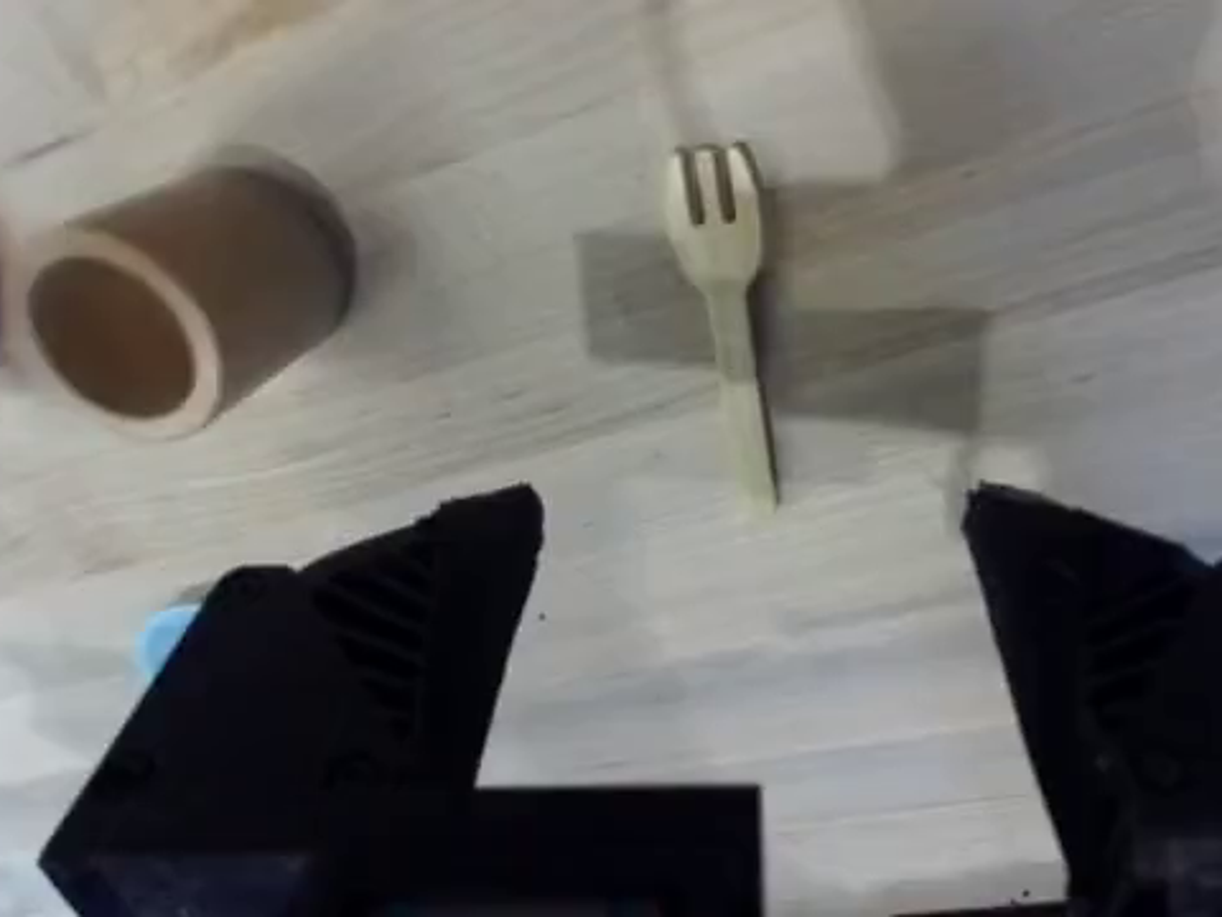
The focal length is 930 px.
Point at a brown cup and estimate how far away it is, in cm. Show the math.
Position in the image: (184, 289)
Opposite edges: (56, 381), (317, 194)
Size in pixels = √((317 − 56)² + (381 − 194)²) = 321 px
Actual size ≈ 8.3 cm
Distance from the camera = focal length × actual size / size in pixels = 930 × 8.3 / 321 = 24.0 cm
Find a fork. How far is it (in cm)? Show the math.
Position in the image: (716, 220)
Opposite edges: (708, 148), (729, 446)
Size in pixels = √((729 − 708)² + (446 − 148)²) = 299 px
Actual size ≈ 8.7 cm
Distance from the camera = focal length × actual size / size in pixels = 930 × 8.7 / 299 = 27.1 cm
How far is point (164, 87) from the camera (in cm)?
25.7
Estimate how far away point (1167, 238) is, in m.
0.234
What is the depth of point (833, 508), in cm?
29.1
